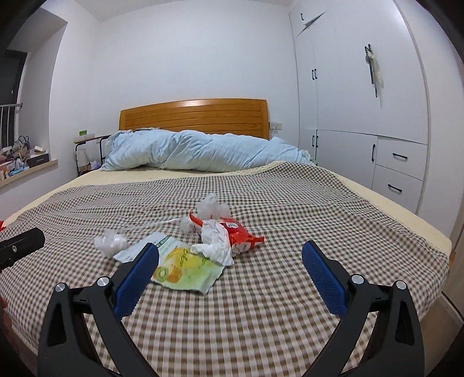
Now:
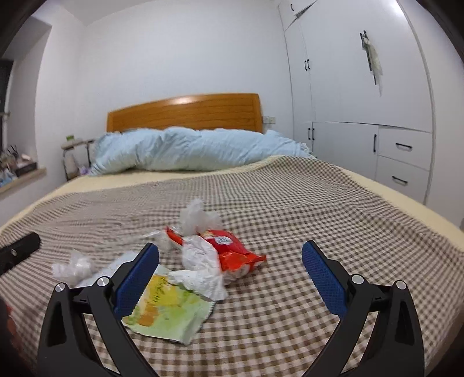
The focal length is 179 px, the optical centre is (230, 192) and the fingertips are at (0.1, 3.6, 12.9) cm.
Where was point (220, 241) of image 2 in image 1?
[229, 225]
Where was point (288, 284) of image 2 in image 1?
[279, 258]
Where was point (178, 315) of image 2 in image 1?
[197, 273]
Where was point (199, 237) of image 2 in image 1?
[214, 221]
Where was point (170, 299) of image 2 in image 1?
[192, 263]
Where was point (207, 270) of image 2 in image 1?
[220, 243]
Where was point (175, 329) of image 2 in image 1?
[195, 283]
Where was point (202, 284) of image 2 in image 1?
[216, 252]
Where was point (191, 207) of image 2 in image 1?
[207, 199]
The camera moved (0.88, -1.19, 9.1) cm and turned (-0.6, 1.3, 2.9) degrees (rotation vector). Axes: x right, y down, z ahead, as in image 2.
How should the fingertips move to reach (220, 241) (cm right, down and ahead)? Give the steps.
Same point in image 1: (229, 225)
Lens distortion: small
Corrected for the turn = (229, 225) rotated by (0.6, -1.3, -2.9) degrees = (227, 223)
Disparity in y = 223 − 241 = -18 px
Pixels from centre = 223 − 192 = 31 px
Depth = (focal length × move down − pixels from centre × move ahead) / disparity = (179 × (-1.19) − 31 × 9.1) / (-18) = (-213.01 − 282.1) / (-18) = -495.11 / (-18) = 27.5 cm
Right of the camera ≈ -1.7 cm
Down from the camera ≈ 7.7 cm
Offset = (right, down, depth) − fingertips = (-1.7, 7.7, 27.5) − (0.1, 3.6, 12.9) = (-1.8, 4.1, 14.6) cm
Between the fingers? no
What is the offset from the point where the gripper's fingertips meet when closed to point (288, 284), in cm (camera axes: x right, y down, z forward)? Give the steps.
Same point in image 1: (279, 258)
Lens distortion: too large to triangulate
Estimated depth ≈ 20.6 cm
Right of the camera ≈ 7.6 cm
Down from the camera ≈ 12.3 cm
Offset = (right, down, depth) − fingertips = (7.6, 12.3, 20.6) − (0.1, 3.6, 12.9) = (7.5, 8.7, 7.7) cm
Between the fingers? no
